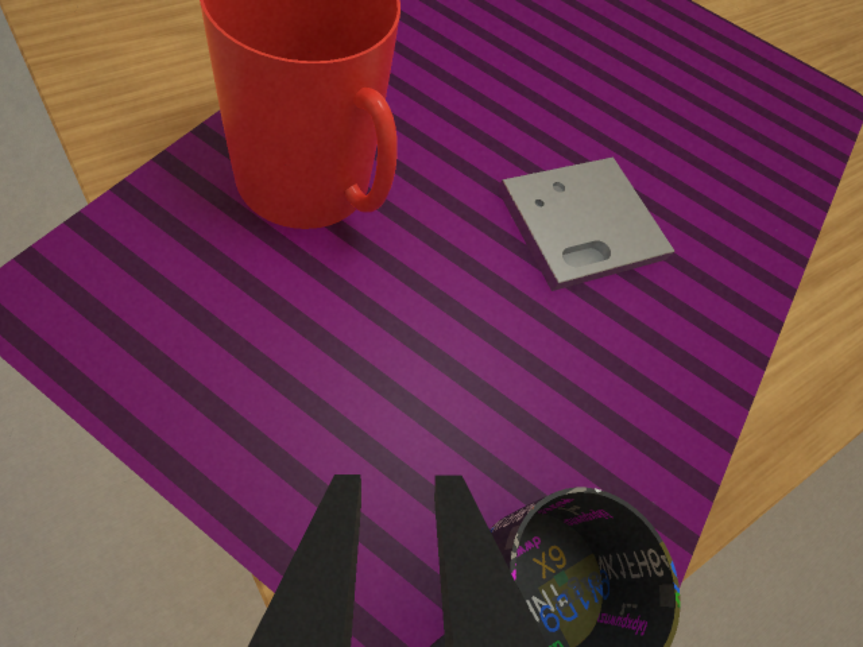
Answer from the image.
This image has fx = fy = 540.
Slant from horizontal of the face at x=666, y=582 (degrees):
87
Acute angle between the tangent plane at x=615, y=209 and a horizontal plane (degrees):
0
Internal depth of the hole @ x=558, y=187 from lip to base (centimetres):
0.4
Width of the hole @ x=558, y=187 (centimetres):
0.9
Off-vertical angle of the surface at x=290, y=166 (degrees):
1
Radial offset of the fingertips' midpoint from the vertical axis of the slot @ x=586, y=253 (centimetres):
22.6
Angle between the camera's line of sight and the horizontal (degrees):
61
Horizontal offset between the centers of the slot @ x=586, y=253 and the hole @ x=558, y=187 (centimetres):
5.5
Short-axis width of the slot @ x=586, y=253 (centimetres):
1.6
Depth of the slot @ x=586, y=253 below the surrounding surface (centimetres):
0.9
